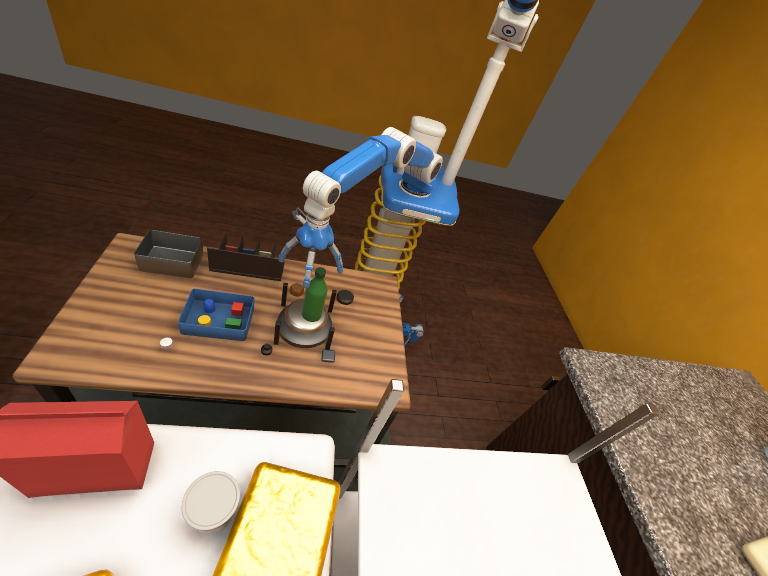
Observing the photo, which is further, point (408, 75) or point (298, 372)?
point (408, 75)

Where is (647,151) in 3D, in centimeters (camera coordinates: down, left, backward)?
(-95.5, -184.3, -260.4)

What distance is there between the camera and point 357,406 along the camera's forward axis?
1175mm

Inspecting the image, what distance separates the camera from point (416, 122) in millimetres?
1452

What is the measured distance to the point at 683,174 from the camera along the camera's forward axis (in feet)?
7.621

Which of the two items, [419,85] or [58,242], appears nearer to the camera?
[58,242]

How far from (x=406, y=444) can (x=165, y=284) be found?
1.417m

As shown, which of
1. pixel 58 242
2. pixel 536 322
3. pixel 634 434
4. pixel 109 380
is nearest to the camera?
pixel 109 380

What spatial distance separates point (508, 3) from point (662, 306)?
2074 millimetres

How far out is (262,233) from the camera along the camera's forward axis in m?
2.879

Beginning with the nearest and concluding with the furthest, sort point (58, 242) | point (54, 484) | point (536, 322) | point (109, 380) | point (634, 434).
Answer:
point (54, 484)
point (109, 380)
point (634, 434)
point (58, 242)
point (536, 322)

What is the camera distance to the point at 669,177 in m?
2.413

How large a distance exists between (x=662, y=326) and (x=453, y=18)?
11.495ft

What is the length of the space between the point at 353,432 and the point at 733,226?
2314 mm

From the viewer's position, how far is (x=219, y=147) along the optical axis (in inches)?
140.68

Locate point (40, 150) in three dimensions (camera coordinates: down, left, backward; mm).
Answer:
(-1066, 2663, -2886)

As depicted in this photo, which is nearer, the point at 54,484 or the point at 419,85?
the point at 54,484

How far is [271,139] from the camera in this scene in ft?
12.935

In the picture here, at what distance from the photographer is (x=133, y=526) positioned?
668 millimetres

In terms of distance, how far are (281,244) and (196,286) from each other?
1.570m

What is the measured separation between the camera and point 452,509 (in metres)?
0.810

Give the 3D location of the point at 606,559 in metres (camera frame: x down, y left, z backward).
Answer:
(0.598, -0.490, -0.820)

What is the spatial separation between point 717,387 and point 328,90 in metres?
4.289
